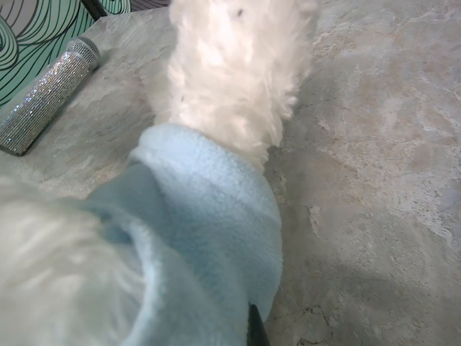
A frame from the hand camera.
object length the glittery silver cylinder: 0.224 m.
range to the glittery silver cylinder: 0.334 m.
